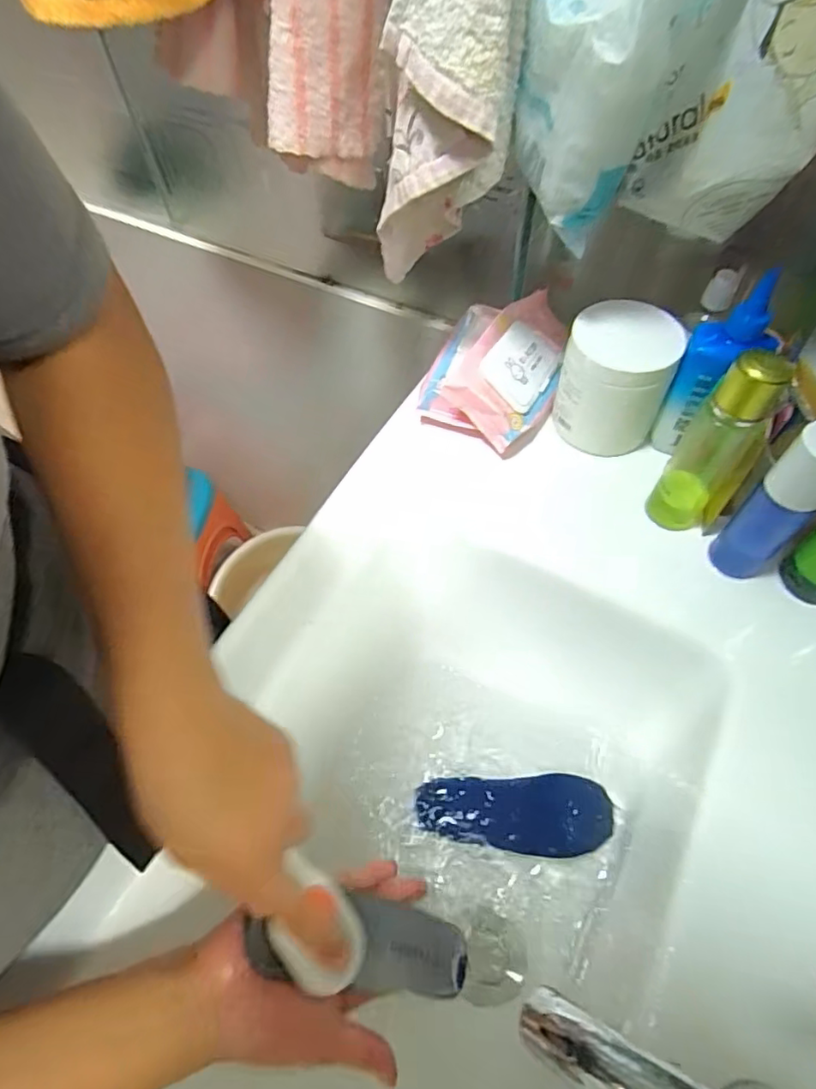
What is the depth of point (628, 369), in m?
0.466
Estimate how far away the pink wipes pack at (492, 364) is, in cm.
55.2
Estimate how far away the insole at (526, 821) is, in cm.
47.6
